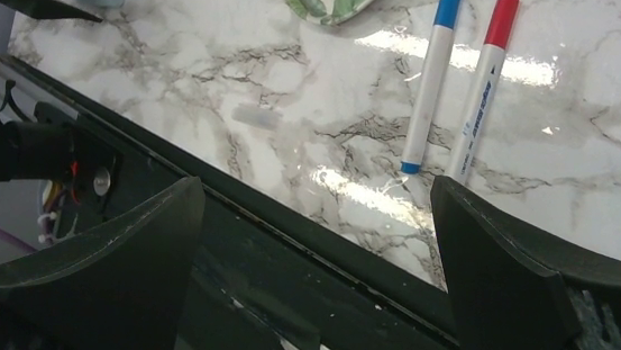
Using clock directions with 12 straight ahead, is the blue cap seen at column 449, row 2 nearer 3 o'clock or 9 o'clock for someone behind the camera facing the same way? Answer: 3 o'clock
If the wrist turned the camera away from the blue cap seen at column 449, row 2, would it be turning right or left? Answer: left
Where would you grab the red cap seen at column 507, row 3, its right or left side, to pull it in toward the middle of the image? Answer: left
